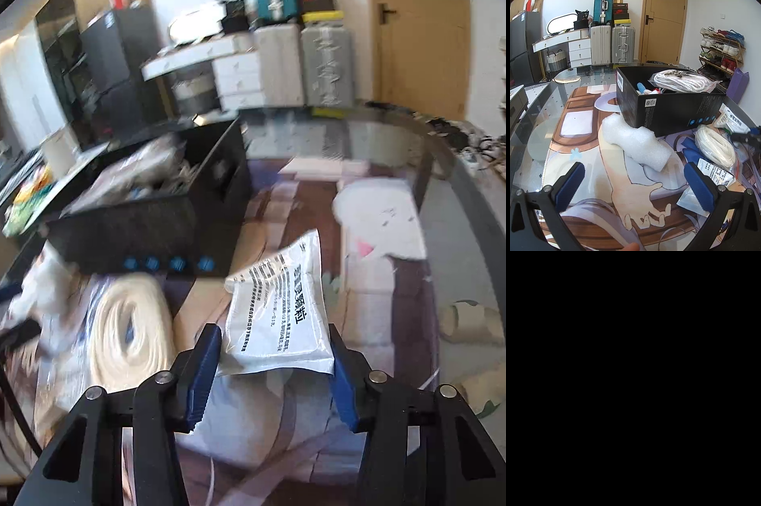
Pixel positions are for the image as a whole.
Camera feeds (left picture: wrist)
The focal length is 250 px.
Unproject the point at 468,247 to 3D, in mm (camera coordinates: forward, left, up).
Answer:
(150, -180, 8)

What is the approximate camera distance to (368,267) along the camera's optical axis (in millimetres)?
154

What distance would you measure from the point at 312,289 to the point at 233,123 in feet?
0.47

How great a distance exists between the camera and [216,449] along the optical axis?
0.310ft

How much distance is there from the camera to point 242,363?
0.11 meters

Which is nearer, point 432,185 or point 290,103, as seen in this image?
point 432,185

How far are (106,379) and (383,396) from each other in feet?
0.46

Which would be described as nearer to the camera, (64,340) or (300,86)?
(64,340)

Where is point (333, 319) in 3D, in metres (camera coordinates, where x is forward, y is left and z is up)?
(0.135, -0.046, -0.038)

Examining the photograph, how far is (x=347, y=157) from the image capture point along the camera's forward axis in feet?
0.88

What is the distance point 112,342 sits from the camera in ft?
0.41

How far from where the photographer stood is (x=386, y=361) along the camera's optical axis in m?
0.11

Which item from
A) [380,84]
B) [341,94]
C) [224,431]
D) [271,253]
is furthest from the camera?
[380,84]

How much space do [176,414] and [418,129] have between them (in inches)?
20.23

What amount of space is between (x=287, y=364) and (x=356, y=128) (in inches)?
16.13

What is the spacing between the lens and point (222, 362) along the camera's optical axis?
11.2cm

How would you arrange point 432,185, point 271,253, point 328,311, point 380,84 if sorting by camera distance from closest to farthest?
point 328,311 < point 271,253 < point 432,185 < point 380,84

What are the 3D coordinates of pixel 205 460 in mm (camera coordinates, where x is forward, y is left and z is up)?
(91, 27, -104)

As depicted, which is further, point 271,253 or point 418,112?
point 418,112

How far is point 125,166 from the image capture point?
0.13 meters

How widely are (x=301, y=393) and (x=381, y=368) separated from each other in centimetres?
4.5

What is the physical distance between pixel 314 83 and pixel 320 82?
0.05 meters

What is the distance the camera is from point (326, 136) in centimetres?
35.6
